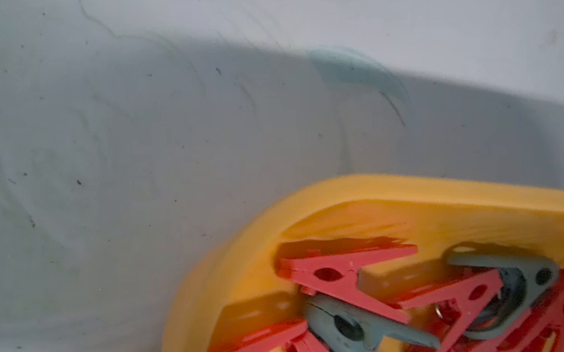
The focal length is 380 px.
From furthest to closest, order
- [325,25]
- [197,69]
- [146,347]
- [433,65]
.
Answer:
[433,65] > [325,25] > [197,69] > [146,347]

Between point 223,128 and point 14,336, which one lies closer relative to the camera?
point 14,336

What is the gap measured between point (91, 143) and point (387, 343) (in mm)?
139

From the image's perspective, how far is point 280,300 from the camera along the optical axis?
144 millimetres

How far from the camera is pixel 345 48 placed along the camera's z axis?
7.34 inches

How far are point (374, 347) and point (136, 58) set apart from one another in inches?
5.33

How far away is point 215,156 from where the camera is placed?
149mm

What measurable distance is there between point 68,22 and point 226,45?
61 mm

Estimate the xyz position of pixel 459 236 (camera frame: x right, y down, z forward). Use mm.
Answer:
(65, 24, 166)

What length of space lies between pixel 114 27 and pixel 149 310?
10.0 centimetres

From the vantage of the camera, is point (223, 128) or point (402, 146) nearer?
point (223, 128)

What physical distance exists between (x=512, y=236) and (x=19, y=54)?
0.19m

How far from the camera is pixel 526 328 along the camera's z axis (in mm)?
189

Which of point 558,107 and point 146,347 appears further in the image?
point 558,107

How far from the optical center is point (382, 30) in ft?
0.65

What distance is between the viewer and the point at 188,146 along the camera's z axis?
0.474ft

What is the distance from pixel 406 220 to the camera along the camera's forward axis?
139 millimetres

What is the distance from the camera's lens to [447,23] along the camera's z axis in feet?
0.71

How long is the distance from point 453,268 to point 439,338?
0.091ft

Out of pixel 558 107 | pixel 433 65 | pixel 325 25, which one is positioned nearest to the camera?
pixel 325 25

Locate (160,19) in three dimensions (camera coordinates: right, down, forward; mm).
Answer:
(-47, -55, 146)

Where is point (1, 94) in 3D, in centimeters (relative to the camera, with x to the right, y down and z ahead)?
(-9.5, -2.7, 11.4)

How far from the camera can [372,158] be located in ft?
0.61
